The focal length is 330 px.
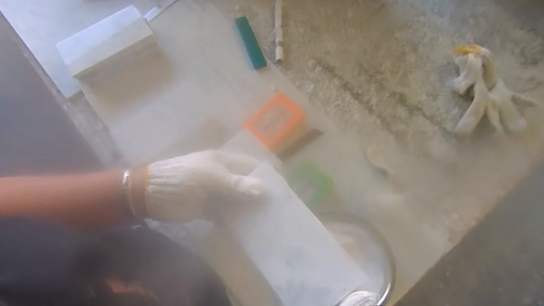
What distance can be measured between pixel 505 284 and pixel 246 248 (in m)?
1.418

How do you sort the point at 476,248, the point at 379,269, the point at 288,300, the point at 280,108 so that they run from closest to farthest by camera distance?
the point at 288,300, the point at 379,269, the point at 280,108, the point at 476,248

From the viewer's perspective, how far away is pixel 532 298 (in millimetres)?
1271

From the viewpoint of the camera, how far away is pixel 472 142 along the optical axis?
58.6 cm

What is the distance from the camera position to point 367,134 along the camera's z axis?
1.925ft

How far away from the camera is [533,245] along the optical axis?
1.355m

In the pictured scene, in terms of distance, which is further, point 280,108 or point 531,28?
point 531,28

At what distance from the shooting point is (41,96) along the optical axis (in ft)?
5.111

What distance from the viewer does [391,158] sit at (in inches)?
22.37

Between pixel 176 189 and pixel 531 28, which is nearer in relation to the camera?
pixel 176 189

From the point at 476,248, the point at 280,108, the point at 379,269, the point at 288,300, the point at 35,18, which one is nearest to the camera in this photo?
the point at 288,300

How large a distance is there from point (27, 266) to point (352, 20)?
2.156 feet

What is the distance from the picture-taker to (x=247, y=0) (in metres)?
0.668

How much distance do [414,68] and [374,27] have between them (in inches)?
4.41

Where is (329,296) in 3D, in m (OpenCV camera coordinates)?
(0.052, 0.132, 0.299)

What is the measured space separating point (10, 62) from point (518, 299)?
2.424 meters

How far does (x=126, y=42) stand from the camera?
546mm

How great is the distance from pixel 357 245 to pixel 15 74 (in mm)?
1801

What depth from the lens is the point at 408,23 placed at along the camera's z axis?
0.664 metres

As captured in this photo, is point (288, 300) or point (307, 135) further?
point (307, 135)

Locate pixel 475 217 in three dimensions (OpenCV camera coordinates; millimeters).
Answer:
(321, 103, 543)

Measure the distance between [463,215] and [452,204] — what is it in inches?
0.99

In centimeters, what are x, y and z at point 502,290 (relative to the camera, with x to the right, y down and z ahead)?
(88.6, 53.2, 131.2)
